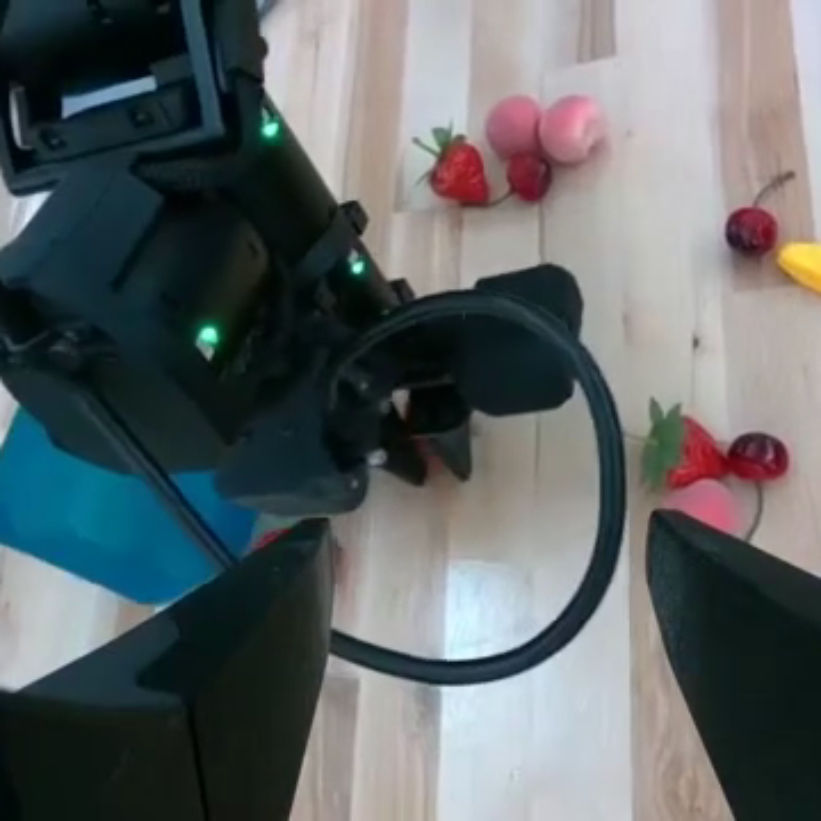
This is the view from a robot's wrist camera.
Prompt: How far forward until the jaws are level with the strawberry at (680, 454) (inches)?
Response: Around 7.6 in to go.

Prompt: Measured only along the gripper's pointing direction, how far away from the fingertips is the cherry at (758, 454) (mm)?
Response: Approximately 194 mm.

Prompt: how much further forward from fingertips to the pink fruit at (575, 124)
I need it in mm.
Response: 317 mm ahead.

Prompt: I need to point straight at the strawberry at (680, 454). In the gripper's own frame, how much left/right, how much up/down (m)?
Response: Go 0.100 m right and 0.066 m down.

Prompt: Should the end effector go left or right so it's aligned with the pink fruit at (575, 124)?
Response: Should be right.

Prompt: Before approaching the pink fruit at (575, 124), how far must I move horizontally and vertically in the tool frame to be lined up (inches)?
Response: Move 2.8 in right and 2.7 in up.

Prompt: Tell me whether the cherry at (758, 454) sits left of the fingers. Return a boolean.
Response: False

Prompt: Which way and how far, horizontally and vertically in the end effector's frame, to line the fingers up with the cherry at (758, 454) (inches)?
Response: Shift 5.3 in right and 2.6 in down.

